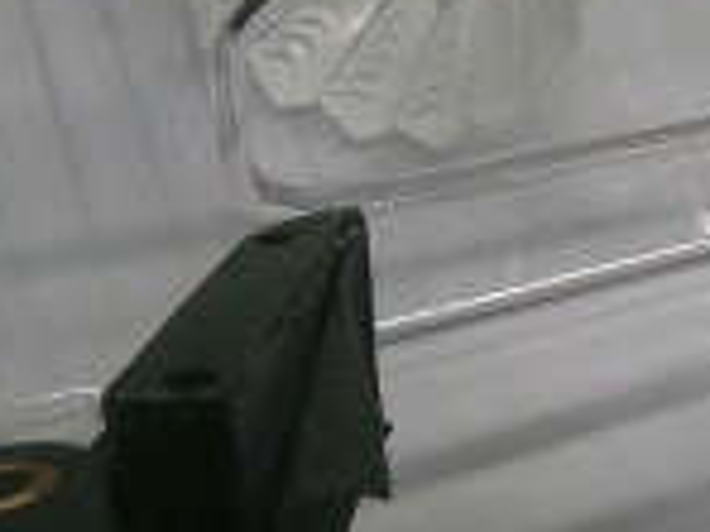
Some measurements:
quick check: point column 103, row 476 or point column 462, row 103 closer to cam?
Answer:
Point column 103, row 476.
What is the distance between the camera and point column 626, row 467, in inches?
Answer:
5.4 inches.
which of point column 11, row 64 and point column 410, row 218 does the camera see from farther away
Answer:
Point column 410, row 218.
